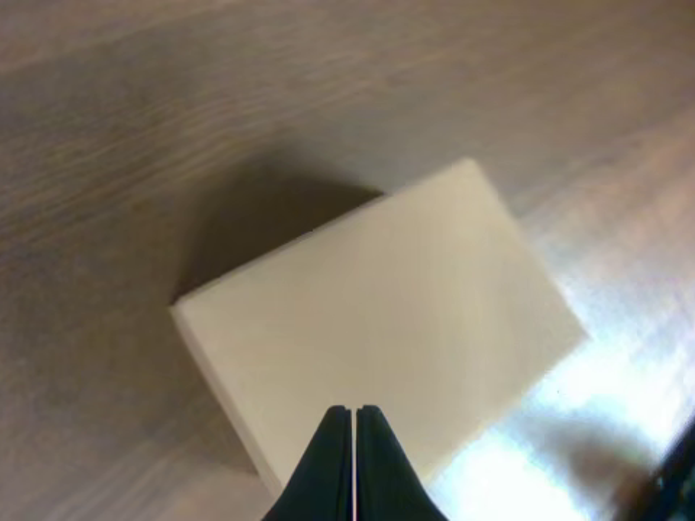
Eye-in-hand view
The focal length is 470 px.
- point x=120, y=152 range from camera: 308 millimetres
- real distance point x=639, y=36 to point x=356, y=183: 430 millimetres
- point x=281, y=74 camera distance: 358 millimetres
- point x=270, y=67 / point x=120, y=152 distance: 125 millimetres
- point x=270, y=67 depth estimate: 354 millimetres
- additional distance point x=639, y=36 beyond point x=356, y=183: 169 millimetres
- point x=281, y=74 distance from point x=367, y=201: 116 millimetres
